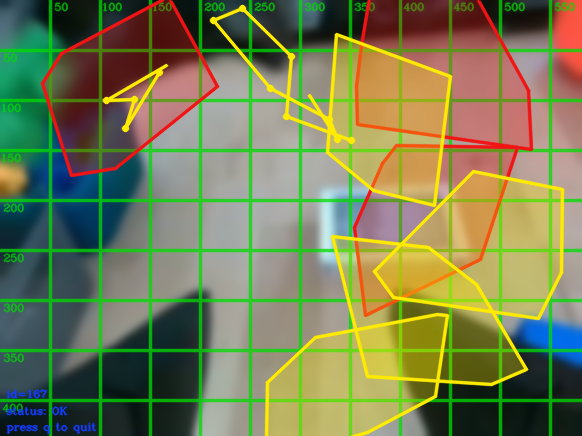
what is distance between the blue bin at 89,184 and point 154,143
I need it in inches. Around 5.3 inches, point to point.
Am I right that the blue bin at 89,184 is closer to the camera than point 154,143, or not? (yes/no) yes
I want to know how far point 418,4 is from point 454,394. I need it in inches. 20.3 inches or so.
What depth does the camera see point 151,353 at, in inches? Looks like 2.7 inches.
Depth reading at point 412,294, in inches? Looks like 4.0 inches.
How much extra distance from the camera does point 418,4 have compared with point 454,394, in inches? 16.6 inches farther.
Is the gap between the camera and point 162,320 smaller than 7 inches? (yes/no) yes
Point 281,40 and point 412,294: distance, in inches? Just about 5.3 inches.
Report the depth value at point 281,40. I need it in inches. It's about 7.5 inches away.
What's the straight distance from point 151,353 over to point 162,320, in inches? Straight line: 0.6 inches.
